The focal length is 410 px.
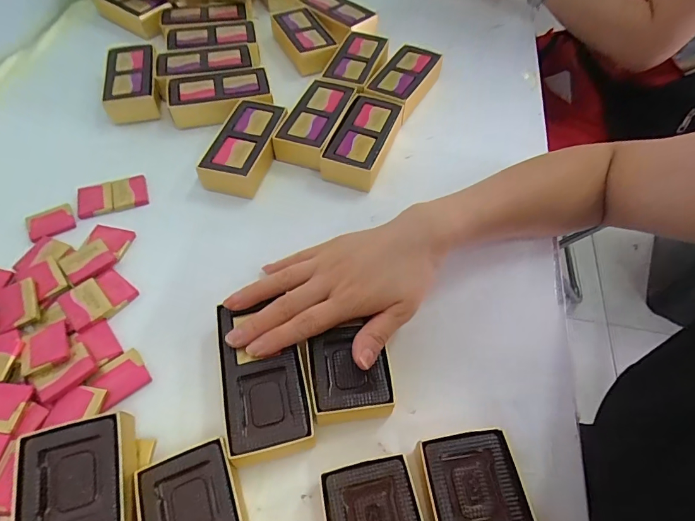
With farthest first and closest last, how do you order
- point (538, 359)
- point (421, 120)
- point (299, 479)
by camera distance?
point (421, 120), point (538, 359), point (299, 479)

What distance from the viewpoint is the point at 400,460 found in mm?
261

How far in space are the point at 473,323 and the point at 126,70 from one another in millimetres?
484

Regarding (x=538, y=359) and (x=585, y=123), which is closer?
(x=538, y=359)

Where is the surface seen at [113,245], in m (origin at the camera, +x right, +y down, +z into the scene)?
(-0.216, -0.014, 0.382)

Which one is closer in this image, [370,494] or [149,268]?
[370,494]

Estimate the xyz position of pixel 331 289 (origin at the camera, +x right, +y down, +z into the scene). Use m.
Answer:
(-0.011, 0.021, 0.302)

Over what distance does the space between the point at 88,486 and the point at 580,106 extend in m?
0.912

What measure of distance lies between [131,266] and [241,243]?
98 mm

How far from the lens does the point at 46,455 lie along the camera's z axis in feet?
0.796

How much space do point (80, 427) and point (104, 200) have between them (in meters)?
0.238

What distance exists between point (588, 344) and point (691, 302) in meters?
0.279

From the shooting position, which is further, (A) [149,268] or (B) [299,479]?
(A) [149,268]

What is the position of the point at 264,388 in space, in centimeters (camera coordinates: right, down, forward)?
(-5.9, 9.0, 29.3)

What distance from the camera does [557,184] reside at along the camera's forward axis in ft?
1.190

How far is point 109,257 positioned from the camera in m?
0.370

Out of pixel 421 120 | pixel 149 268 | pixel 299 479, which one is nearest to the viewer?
pixel 299 479

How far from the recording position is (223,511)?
0.250 m

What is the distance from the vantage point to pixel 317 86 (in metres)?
0.480

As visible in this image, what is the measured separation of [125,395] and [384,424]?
19.4 cm

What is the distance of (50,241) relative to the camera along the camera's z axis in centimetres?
37.9

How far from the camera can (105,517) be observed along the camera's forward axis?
23.7cm

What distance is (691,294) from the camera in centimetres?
109.0
